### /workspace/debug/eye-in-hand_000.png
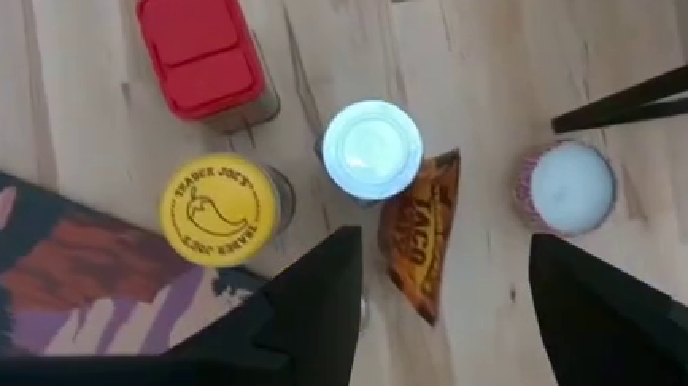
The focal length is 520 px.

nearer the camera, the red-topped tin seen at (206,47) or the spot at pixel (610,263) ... the red-topped tin seen at (206,47)
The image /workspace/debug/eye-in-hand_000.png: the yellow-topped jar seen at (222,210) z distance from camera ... 22.5 centimeters
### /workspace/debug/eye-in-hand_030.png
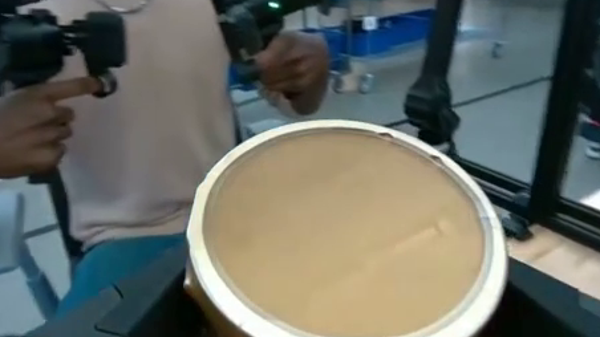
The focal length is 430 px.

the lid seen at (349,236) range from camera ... 8.5 centimeters
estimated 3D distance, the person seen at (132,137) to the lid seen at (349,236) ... 67.0 centimeters
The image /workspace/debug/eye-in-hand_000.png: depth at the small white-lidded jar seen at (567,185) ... 30.3 centimeters
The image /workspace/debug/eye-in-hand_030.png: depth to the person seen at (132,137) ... 69.0 centimeters
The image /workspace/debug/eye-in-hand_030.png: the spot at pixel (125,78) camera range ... 64.4 centimeters
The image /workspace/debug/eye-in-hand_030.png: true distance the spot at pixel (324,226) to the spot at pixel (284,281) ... 1.5 centimeters
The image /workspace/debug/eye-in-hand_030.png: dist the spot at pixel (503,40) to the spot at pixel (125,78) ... 512.7 centimeters
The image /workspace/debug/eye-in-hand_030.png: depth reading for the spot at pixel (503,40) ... 489.6 centimeters
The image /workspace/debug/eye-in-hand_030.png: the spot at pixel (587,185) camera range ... 219.8 centimeters
